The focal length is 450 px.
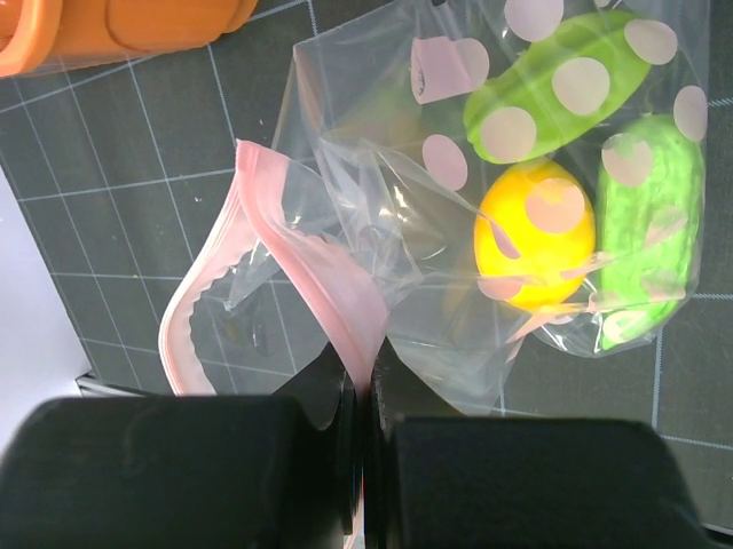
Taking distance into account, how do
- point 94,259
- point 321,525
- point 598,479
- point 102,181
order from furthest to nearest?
1. point 94,259
2. point 102,181
3. point 321,525
4. point 598,479

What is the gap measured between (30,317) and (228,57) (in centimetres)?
56.3

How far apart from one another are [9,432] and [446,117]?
77.5 centimetres

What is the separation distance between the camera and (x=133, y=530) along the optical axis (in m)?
0.028

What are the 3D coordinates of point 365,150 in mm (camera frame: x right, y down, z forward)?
(-2, -87, 314)

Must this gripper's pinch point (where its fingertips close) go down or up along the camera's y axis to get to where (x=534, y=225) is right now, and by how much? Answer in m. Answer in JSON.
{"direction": "up", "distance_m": 0.045}

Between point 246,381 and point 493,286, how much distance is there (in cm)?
34.0

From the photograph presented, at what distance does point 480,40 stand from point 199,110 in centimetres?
24.8

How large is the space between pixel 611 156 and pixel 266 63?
25.2cm

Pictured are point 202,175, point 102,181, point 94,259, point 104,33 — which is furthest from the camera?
point 94,259

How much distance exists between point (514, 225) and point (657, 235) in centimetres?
7.7

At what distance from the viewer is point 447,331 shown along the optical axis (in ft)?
1.099

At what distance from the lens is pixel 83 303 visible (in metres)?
0.632

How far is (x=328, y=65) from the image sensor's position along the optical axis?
1.044 ft

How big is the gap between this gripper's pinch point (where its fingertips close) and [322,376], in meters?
0.058

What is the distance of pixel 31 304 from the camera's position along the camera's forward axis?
671mm

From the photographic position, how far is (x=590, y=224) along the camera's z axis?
0.249m

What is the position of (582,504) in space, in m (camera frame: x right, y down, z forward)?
(0.014, 0.015, 0.029)

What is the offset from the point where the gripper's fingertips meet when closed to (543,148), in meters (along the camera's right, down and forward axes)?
(0.104, -0.091, 0.109)

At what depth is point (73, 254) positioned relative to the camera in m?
0.591

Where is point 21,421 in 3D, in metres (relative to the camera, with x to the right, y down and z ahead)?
(-0.529, 0.225, 0.676)

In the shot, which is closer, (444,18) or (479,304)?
(444,18)

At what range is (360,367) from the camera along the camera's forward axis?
9.8 centimetres

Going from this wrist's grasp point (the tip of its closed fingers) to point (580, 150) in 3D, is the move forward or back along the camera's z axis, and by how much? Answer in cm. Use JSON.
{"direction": "forward", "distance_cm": 10.6}

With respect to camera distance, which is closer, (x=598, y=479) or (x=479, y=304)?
(x=598, y=479)

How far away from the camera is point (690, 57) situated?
22.5 cm

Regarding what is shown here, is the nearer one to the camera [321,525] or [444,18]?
[321,525]
